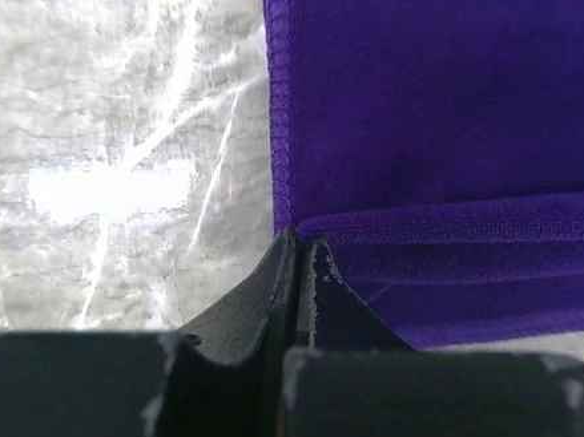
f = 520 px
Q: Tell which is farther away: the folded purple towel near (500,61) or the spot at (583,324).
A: spot at (583,324)
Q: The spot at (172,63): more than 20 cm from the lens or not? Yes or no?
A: no
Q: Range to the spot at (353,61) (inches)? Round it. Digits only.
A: 6
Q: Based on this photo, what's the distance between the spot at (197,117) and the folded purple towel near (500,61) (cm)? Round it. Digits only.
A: 10
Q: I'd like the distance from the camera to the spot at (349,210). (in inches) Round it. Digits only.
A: 7
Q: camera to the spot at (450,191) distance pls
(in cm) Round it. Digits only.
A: 18
